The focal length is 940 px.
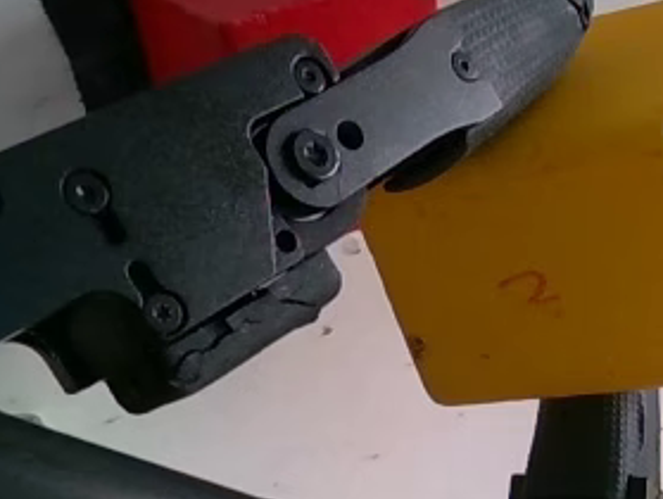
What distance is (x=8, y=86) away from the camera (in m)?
0.199

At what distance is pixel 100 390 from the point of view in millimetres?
238

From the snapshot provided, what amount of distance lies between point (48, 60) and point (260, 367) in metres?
0.099

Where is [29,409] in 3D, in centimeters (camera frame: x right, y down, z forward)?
(-7.2, 3.9, 23.0)

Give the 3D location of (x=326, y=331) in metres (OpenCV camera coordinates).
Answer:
(-0.001, 0.024, 0.268)

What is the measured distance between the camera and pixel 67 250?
8.0 centimetres

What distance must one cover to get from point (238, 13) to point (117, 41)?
0.148 ft

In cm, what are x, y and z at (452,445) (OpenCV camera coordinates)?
(4.2, 6.7, 31.5)

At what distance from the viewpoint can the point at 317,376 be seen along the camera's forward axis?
272 millimetres

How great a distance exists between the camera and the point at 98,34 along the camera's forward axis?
20.3 centimetres

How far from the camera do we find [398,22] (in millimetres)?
181

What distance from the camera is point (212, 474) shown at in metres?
0.266

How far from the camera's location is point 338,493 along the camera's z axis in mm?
296

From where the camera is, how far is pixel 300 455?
0.281m
